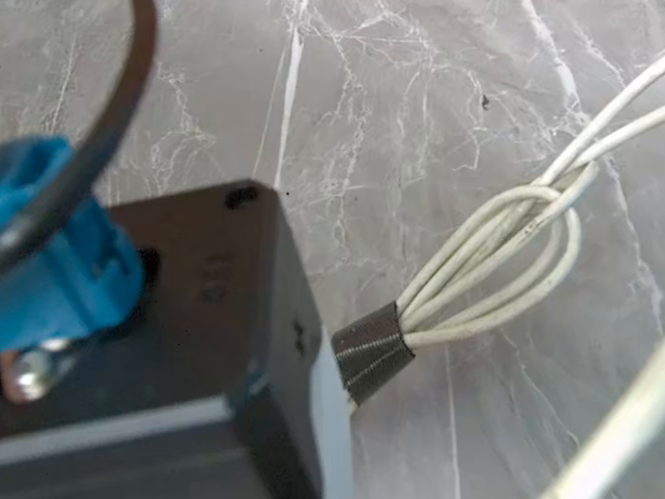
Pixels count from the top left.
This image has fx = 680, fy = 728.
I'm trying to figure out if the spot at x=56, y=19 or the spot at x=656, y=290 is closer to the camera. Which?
The spot at x=656, y=290

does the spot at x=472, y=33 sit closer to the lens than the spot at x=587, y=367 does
No

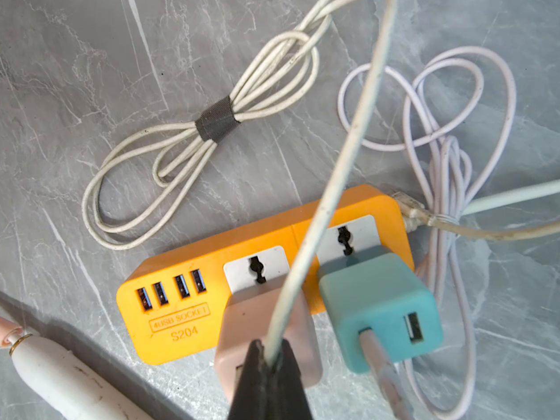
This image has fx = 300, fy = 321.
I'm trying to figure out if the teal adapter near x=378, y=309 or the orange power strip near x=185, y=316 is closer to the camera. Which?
The teal adapter

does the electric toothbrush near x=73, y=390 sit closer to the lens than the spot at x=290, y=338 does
No

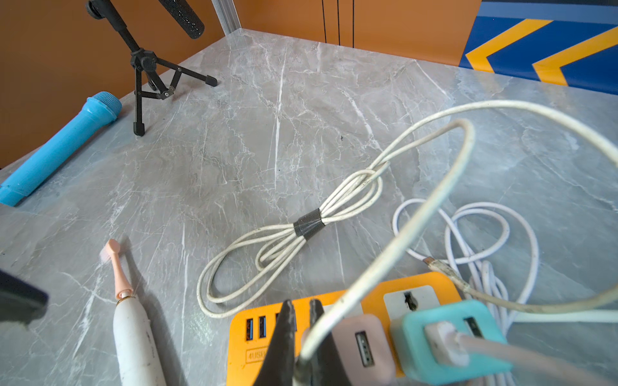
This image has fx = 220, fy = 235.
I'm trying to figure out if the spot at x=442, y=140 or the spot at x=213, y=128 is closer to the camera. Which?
The spot at x=442, y=140

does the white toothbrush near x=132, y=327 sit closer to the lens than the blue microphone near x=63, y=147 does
Yes

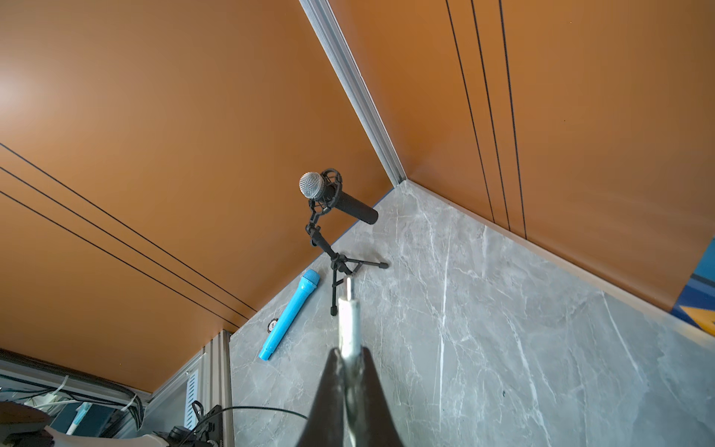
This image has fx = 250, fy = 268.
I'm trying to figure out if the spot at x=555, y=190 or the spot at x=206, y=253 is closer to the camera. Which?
The spot at x=555, y=190

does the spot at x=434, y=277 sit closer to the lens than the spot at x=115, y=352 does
Yes

